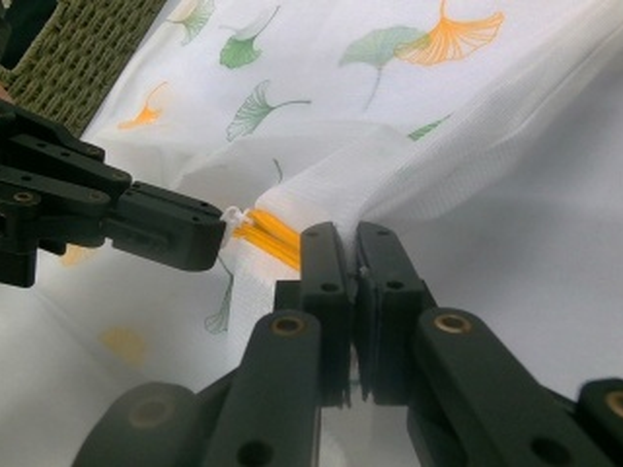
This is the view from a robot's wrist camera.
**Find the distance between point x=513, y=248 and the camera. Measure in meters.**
About 0.161 meters

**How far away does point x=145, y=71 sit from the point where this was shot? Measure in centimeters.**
About 39.7 centimeters

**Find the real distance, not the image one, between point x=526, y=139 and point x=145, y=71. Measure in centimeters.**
About 35.4 centimeters

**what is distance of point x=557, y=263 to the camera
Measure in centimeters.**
About 15.2 centimeters

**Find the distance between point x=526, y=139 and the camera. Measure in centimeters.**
About 16.7 centimeters

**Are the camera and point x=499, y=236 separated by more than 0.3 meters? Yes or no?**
No

